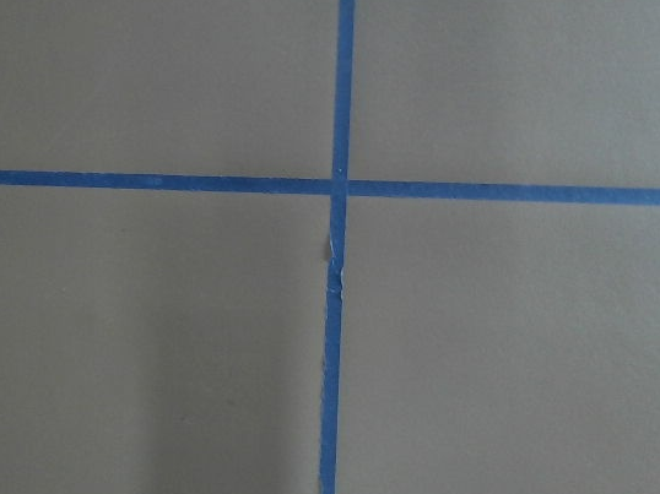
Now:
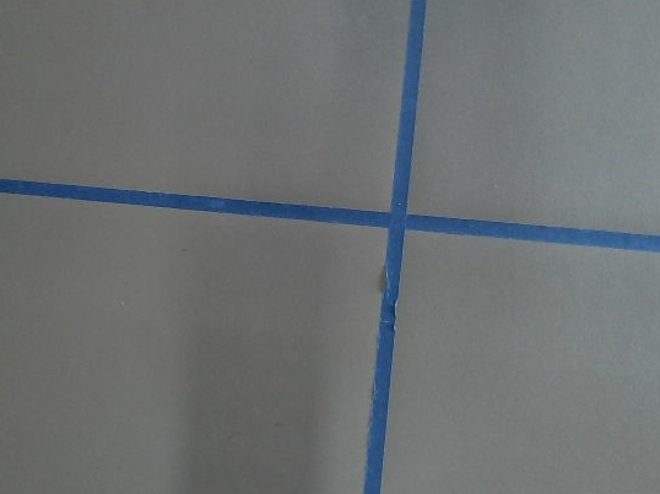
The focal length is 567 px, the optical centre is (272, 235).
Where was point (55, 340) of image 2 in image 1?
out of view
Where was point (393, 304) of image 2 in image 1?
[339, 272]
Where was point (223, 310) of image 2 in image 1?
[167, 290]
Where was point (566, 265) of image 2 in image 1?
[509, 222]
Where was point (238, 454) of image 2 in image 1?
[190, 434]
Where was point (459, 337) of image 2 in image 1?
[406, 301]
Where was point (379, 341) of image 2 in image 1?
[327, 310]
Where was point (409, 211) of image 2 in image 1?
[349, 177]
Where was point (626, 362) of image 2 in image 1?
[573, 315]
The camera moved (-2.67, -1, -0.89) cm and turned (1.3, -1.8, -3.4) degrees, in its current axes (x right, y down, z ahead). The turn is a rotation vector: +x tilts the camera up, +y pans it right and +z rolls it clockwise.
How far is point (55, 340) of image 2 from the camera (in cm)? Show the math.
Match in image 1: out of view, so can't triangulate
Estimated depth ≈ 39.7 cm
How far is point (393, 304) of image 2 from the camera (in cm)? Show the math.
Match in image 1: (339, 272)
Lens distortion: small
Without the rotation = (339, 272) rotated by (-1.3, 1.8, 3.4) degrees = (355, 290)
Parallax in x = 355 - 393 = -38 px
Pixels from centre = 355 - 272 = 83 px
Depth = (focal length × move right - pixels from centre × move ahead) / parallax = (567 × (-2.67) - 83 × (-0.89)) / (-38) = (-1513.89 - (-73.87)) / (-38) = -1440.02 / (-38) = 37.9 cm
